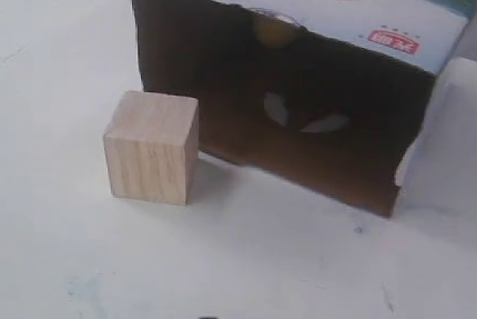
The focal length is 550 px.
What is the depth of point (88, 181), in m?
0.444
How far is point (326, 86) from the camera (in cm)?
54.0
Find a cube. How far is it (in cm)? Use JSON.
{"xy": [152, 147], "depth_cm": 39.0}
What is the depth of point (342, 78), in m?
0.548
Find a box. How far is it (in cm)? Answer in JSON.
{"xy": [340, 117], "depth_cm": 50.6}
